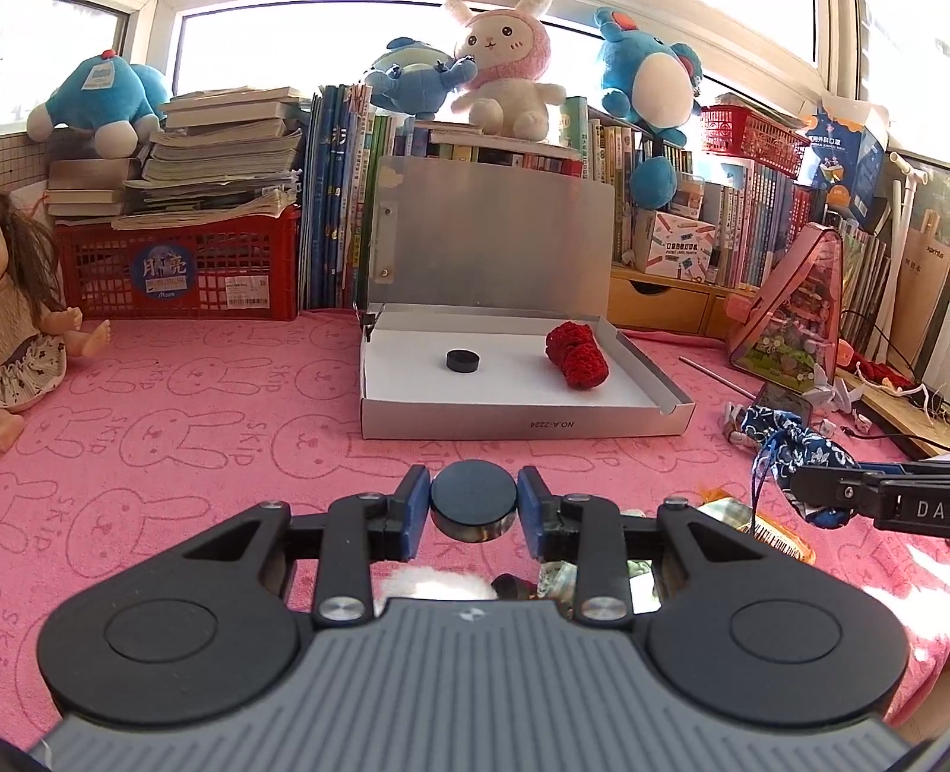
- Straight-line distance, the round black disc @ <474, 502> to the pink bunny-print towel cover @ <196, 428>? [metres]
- Around 0.282 metres, point to point.
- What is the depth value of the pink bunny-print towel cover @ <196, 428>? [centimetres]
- About 30.3 centimetres.
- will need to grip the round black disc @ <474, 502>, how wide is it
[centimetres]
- 2.6 centimetres or so.
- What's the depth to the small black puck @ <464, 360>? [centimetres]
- Looks like 45.0 centimetres.
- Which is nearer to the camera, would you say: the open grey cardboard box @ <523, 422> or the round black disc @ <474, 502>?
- It's the round black disc.
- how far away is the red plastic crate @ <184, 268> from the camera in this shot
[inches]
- Depth: 18.5 inches.
